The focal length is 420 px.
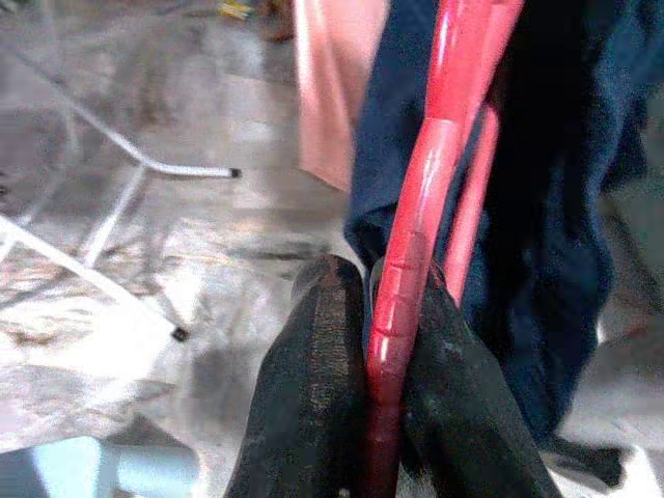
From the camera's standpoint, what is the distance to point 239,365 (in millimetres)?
857

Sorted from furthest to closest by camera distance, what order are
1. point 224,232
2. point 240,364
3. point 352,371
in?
point 224,232 → point 240,364 → point 352,371

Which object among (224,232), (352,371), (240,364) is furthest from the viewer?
(224,232)

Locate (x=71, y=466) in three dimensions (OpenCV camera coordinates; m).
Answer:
(-0.319, 0.265, 0.507)

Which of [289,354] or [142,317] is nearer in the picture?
[289,354]

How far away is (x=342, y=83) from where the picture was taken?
0.80m

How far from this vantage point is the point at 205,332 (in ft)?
2.96

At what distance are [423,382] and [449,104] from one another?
42 mm

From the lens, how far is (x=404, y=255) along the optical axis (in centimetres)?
6.3

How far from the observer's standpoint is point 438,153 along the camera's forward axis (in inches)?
2.50

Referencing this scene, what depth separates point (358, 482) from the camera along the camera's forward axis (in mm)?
60

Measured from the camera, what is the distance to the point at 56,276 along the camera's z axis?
1.02 metres

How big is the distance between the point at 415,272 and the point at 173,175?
1243 mm

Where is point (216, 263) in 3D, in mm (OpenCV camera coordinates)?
(-283, 37, 1005)

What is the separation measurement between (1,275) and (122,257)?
30.3 centimetres

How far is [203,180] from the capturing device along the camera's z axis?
1174mm

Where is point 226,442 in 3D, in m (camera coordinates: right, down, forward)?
(-0.200, 0.362, 0.776)

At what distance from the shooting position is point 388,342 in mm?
61

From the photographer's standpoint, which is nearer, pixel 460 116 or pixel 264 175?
pixel 460 116

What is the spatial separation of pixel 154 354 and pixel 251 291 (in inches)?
9.50

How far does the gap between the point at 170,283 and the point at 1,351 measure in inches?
14.94

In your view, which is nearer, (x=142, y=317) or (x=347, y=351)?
(x=347, y=351)

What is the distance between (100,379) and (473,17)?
995mm
